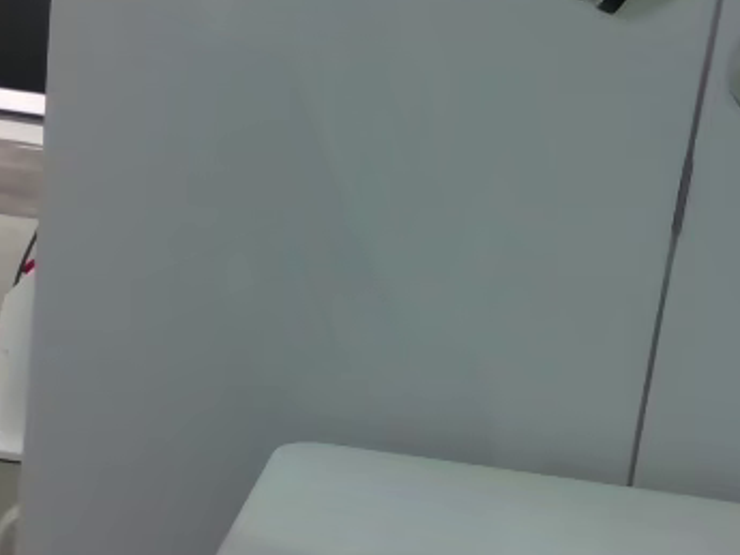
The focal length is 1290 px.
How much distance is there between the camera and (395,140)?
754mm

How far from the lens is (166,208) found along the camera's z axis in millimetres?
775

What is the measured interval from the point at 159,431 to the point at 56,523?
0.303 feet

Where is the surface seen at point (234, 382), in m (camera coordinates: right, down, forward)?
(-0.082, 0.064, 0.794)

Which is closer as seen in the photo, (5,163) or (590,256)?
(590,256)

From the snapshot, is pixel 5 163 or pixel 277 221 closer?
pixel 277 221

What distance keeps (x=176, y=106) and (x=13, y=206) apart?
370.1cm

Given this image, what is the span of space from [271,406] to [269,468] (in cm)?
8.4

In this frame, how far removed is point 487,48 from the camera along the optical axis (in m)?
0.738

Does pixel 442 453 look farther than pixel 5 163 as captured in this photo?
No

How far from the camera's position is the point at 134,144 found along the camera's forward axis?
0.769 meters

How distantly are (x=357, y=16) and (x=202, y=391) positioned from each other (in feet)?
0.800

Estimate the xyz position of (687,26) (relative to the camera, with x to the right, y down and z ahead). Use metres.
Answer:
(0.178, -0.141, 0.727)

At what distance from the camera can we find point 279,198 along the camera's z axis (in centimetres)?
76.7

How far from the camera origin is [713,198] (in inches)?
29.42

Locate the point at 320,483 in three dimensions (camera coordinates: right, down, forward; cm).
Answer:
(-2.7, 11.2, 70.4)

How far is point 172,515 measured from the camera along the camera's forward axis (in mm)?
817

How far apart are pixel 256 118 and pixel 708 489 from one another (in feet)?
1.156

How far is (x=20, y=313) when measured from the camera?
79.37 inches

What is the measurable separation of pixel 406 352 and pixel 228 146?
161 millimetres

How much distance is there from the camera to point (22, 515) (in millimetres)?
832
